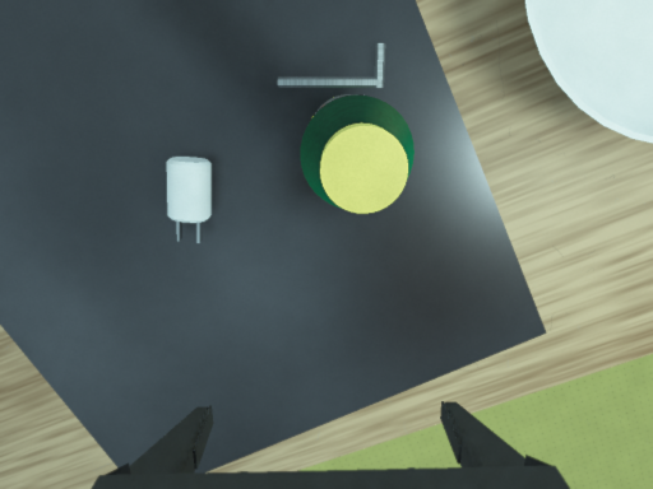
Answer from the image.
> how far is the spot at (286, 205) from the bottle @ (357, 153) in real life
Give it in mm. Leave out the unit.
147
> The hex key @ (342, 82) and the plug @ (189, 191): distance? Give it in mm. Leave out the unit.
111
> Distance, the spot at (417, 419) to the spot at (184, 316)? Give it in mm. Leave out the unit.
192
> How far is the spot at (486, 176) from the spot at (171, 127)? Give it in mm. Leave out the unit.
200
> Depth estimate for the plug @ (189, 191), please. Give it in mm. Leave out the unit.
269
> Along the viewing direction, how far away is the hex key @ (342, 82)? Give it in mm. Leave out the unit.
266
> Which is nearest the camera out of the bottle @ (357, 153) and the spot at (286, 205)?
bottle @ (357, 153)
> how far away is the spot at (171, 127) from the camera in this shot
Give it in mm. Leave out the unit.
280
